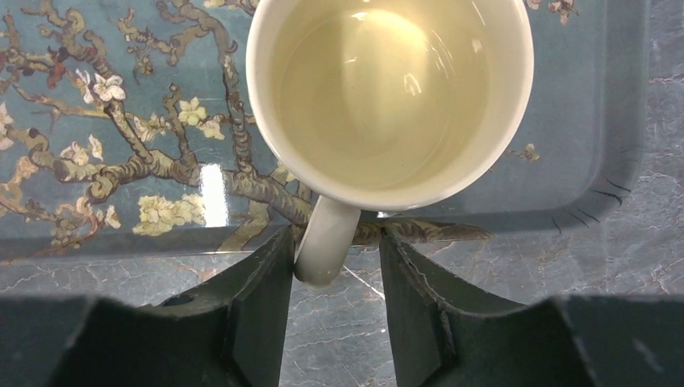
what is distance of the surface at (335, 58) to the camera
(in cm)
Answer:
About 14.6 cm from the camera.
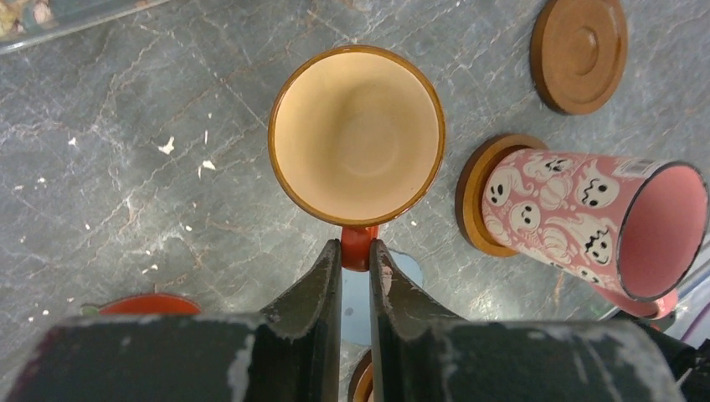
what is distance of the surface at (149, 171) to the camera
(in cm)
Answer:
About 21.4 cm from the camera.
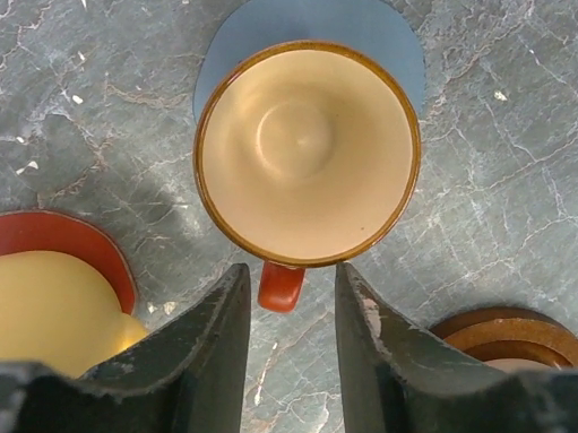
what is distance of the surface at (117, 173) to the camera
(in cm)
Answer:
About 19.3 cm from the camera.
